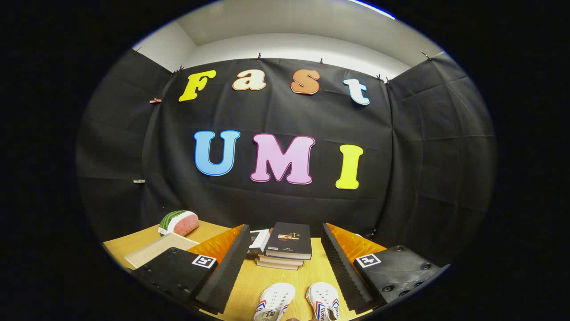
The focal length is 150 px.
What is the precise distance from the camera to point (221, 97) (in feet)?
2.76

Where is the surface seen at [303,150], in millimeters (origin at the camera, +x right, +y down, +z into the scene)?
(83, -111, 859)

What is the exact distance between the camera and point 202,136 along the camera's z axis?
0.84 meters

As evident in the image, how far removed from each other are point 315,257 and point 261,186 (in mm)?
544

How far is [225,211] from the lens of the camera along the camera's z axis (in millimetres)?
835

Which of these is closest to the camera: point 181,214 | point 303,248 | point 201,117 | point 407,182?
point 303,248

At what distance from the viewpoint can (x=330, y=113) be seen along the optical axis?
2.861 ft

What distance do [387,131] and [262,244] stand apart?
1134mm

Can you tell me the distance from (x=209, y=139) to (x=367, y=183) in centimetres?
109.0

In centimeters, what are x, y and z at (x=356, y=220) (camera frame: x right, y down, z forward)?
(46.3, 42.8, 87.0)

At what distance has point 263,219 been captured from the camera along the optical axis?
0.84m

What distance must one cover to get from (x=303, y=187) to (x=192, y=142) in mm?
813

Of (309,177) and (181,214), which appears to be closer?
(181,214)

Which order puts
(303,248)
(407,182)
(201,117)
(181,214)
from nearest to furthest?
1. (303,248)
2. (181,214)
3. (407,182)
4. (201,117)

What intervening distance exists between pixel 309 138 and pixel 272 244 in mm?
678

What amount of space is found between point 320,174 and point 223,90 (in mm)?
946

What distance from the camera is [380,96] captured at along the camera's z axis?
0.89 meters

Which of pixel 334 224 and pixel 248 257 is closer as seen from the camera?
pixel 248 257

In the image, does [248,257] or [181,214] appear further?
[181,214]

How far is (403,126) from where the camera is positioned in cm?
78.8

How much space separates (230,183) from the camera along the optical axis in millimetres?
843

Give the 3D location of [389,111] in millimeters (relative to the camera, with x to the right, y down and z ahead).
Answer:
(808, -506, 887)

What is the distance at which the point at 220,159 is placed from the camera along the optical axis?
2.763 ft
